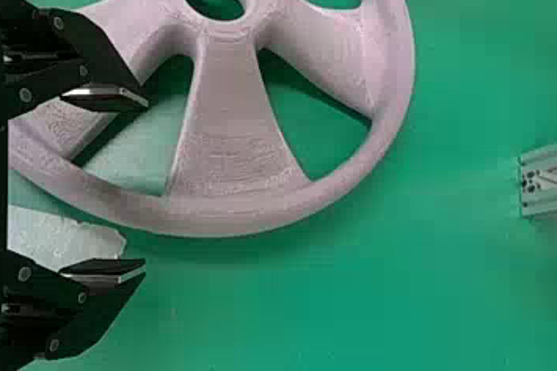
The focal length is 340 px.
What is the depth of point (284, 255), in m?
0.227
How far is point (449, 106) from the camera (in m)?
0.315
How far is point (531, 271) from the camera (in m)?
0.297
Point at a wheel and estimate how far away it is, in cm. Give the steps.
Pixel: (240, 191)
Endpoints: (211, 21), (211, 236)
Apparent size = 236 − 21 = 215 px
Real size ≈ 12.3 cm
Depth = focal length × real size / apparent size = 340 × 12.3 / 215 = 19.5 cm
